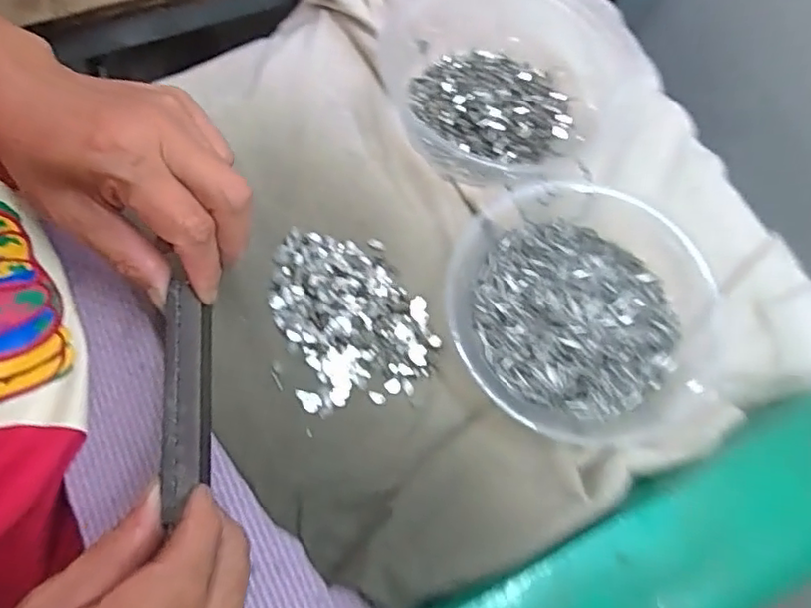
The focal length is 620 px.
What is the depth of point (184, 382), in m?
0.249
